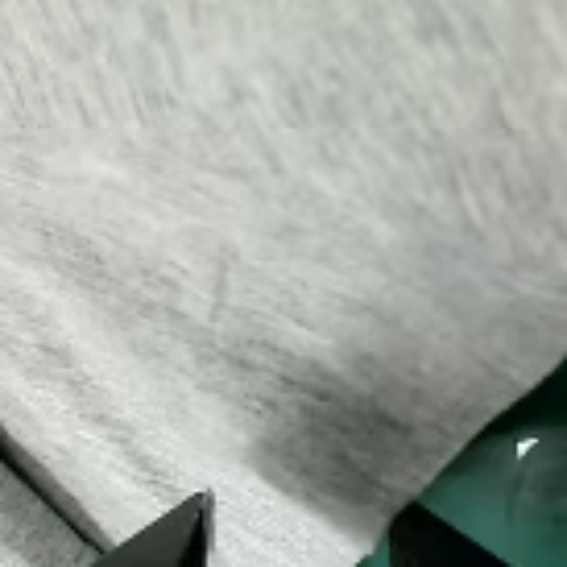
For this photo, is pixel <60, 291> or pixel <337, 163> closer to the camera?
pixel <337, 163>

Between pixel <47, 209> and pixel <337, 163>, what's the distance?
5.3 cm

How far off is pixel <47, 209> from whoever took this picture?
15.1 cm

